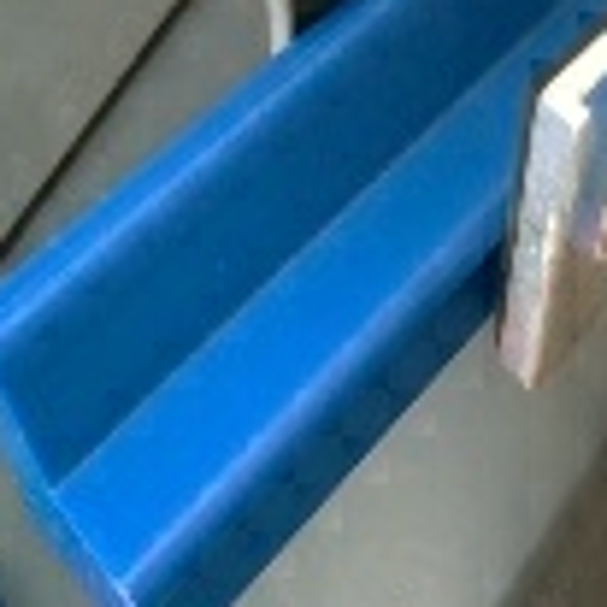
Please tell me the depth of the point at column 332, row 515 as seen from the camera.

33.4 centimeters

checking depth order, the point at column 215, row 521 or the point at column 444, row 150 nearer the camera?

the point at column 215, row 521

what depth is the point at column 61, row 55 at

42.3 centimeters

